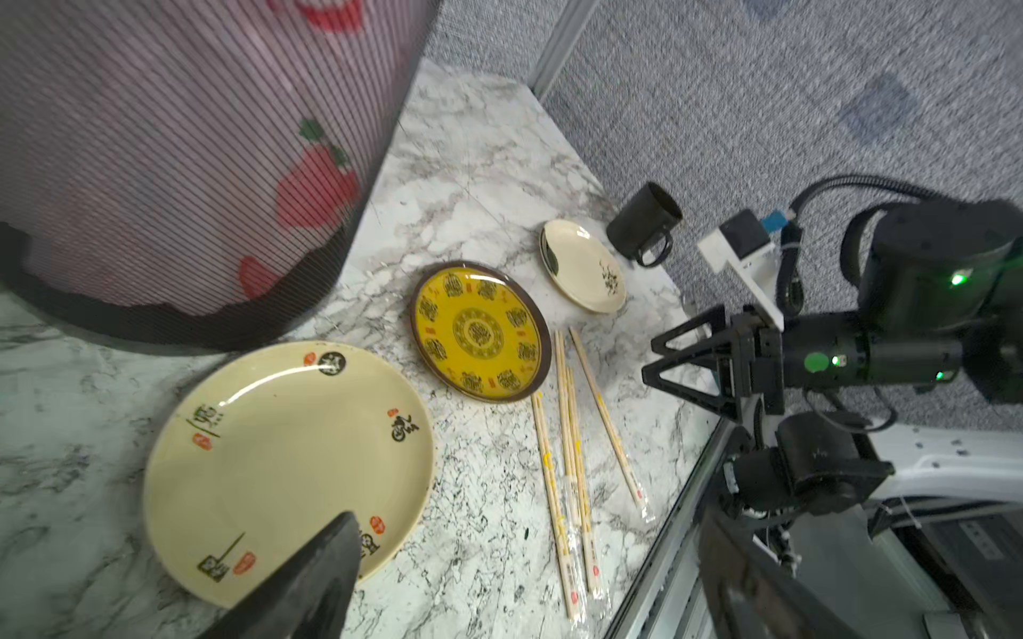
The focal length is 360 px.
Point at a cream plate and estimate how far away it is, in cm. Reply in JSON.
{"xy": [581, 264], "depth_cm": 50.9}
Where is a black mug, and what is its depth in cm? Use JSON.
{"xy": [648, 218], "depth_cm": 55.0}
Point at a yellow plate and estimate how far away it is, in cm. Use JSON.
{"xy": [296, 440], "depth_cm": 22.6}
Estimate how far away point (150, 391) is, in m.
0.202
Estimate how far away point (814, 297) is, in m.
0.600
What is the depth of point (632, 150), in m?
0.718
